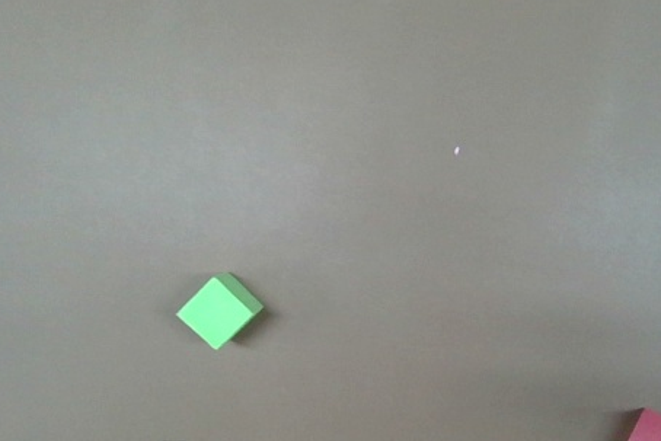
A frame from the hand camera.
(1) Sorting detections by x ascending, would the green cube at 222,309 come before or after an object sitting exactly at the image centre?
A) before
B) after
Solution: A)
(2) In a horizontally flipped, selfie-style version of this photo, is the green cube at 222,309 on the right or left?
A) left
B) right
Solution: B)
